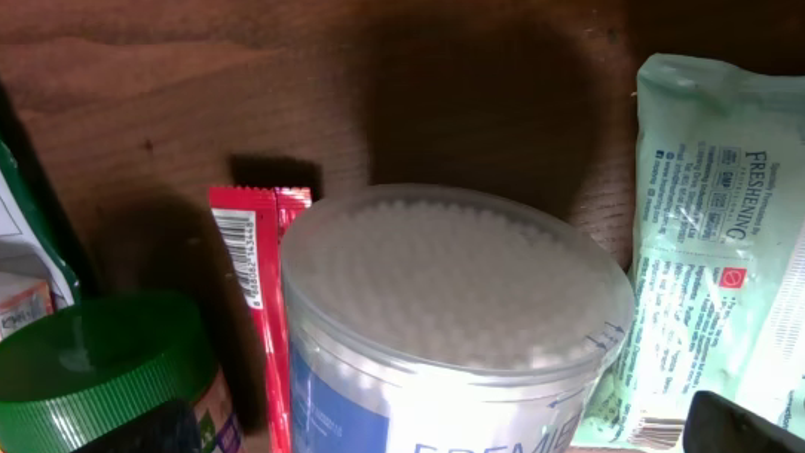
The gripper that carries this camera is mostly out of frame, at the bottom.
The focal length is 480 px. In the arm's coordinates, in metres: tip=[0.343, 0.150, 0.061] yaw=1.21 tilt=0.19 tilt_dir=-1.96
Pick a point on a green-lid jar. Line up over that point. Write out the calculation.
Green-lid jar: at (113, 358)
Spot straight below the gripper: (432, 439)
Error right in the picture ≈ -0.105 m
Error up in the picture ≈ -0.017 m (measured parallel to the ground, though from here the point appears above the landing spot)
Picture right, in the arm's axes = (cos(yaw), sin(yaw)) = (cos(1.21), sin(1.21)) = (0.353, 0.936)
Picture up, in the arm's axes = (-sin(yaw), cos(yaw)) = (-0.936, 0.353)
Move = error right × picture right + error up × picture up = -0.105 × (0.353, 0.936) + (-0.017) × (-0.936, 0.353) = (-0.021, -0.104) m
Goal = tip + move = (0.343, 0.150) + (-0.021, -0.104) = (0.322, 0.046) m
Length of the move = √((-0.021)² + (-0.104)²) = 0.106 m
Lined up before the move (within 0.02 m)? 0.106 ≥ 0.02, so no
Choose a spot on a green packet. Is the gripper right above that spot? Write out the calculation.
Green packet: at (767, 155)
Spot straight below the gripper: (432, 439)
Error right in the picture ≈ 0.065 m
Error up in the picture ≈ 0.050 m
Picture right, in the arm's axes = (cos(yaw), sin(yaw)) = (cos(1.21), sin(1.21)) = (0.353, 0.936)
Picture up, in the arm's axes = (-sin(yaw), cos(yaw)) = (-0.936, 0.353)
Move = error right × picture right + error up × picture up = 0.065 × (0.353, 0.936) + 0.050 × (-0.936, 0.353) = (-0.024, 0.078) m
Goal = tip + move = (0.343, 0.150) + (-0.024, 0.078) = (0.319, 0.228) m
Length of the move = √((-0.024)² + 0.078²) = 0.082 m
Lined up (within 0.02 m)? 0.082 ≥ 0.02, so no
